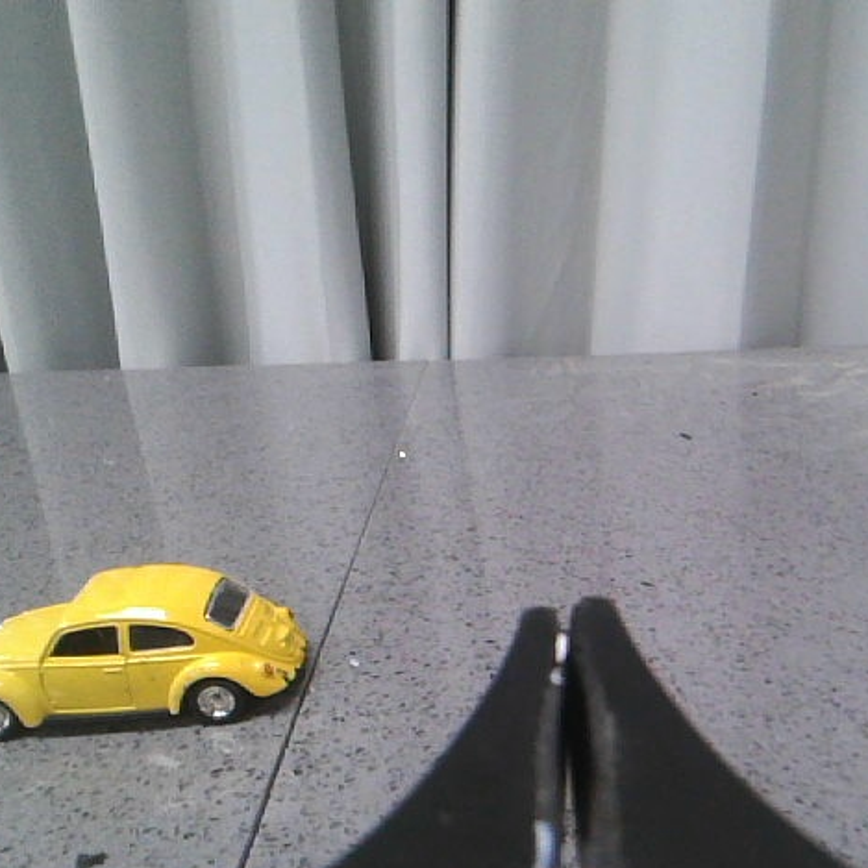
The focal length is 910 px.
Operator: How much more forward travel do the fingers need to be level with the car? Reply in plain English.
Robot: 5.7 inches from the fingertips.
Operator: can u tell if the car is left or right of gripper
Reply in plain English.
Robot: From what I can see, left.
